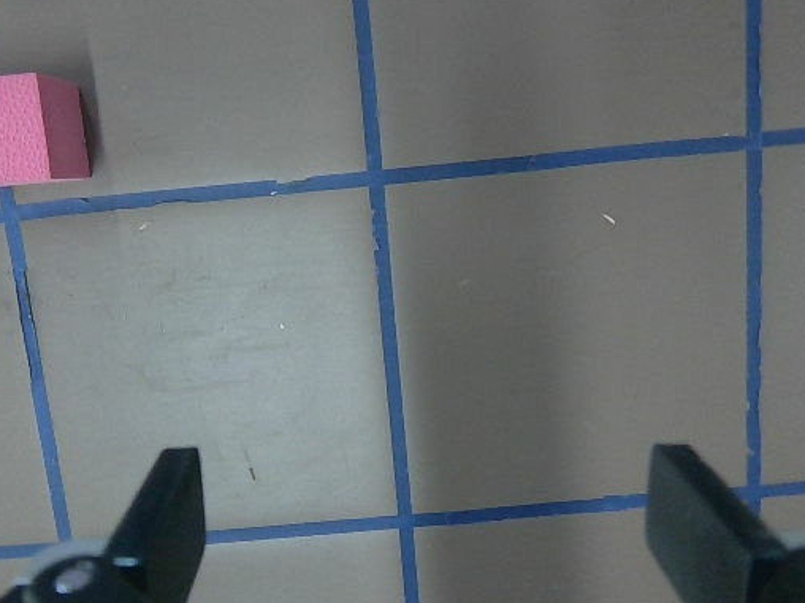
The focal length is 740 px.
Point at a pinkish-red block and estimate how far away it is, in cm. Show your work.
Pixel: (11, 130)
Edges: (6, 76), (16, 184)
Apparent span = √((16 − 6)² + (184 − 76)²) = 108 px
Physical span ≈ 5.9 cm
Distance = focal length × physical span ÷ apparent span = 740 × 5.9 ÷ 108 = 40.4 cm
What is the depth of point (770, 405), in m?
0.495
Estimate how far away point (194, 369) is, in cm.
49.7
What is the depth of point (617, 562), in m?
0.516
